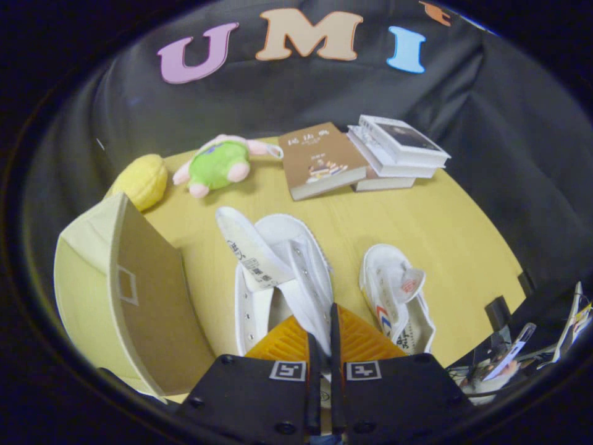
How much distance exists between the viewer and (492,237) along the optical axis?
0.329m

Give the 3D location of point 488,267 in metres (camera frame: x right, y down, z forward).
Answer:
(0.416, 0.112, 0.282)

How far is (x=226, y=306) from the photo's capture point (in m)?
0.264

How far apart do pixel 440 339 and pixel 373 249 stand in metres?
0.214

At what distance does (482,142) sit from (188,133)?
4.120 ft

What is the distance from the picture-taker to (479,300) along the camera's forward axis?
0.788 ft

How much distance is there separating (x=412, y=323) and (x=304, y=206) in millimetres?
308

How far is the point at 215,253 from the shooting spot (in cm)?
32.8

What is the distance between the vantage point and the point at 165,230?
1.177 ft

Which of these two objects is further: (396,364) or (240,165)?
(240,165)

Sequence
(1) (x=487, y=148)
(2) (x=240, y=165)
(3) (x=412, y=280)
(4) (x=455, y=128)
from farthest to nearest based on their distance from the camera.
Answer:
1. (4) (x=455, y=128)
2. (1) (x=487, y=148)
3. (2) (x=240, y=165)
4. (3) (x=412, y=280)

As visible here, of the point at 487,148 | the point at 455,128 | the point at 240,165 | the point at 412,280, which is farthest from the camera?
the point at 455,128

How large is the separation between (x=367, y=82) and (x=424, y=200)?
58.8cm

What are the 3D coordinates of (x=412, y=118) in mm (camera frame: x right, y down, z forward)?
(491, -551, 684)

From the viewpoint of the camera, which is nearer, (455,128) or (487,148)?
(487,148)

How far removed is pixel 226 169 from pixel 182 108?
560mm

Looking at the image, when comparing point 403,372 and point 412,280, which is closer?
point 403,372

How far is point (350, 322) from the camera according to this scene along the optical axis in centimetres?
10.8

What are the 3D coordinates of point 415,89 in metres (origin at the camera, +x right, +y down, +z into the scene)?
(0.460, -0.657, 0.557)

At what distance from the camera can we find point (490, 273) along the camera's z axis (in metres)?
0.272

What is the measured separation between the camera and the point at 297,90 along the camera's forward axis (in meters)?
0.609

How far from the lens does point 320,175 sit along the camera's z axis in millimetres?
387

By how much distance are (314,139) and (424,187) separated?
1.082 feet
